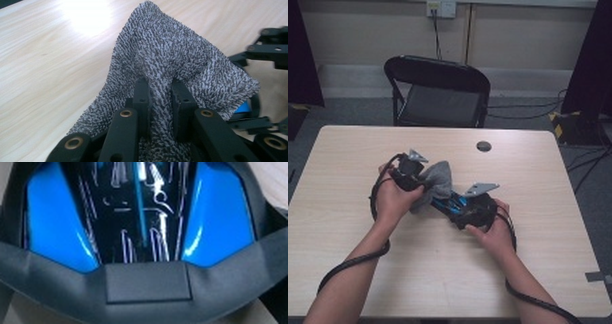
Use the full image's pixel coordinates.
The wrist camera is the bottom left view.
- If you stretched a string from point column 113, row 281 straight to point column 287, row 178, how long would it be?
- approx 8.3 cm
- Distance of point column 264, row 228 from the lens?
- Looks like 7.7 cm.
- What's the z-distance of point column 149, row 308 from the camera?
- Looks like 7.1 cm.
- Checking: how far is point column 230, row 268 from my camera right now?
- The depth is 7.5 cm.
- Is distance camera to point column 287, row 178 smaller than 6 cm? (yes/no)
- no
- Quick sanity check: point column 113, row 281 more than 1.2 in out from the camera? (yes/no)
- yes
